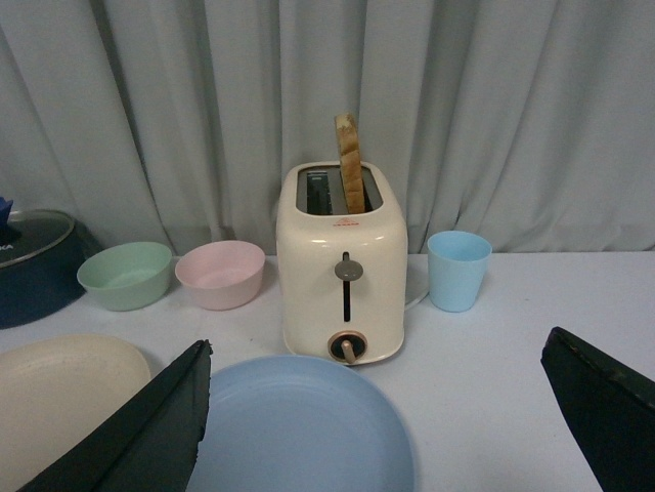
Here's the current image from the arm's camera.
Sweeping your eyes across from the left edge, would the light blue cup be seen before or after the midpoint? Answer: after
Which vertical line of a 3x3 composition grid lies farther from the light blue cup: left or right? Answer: left
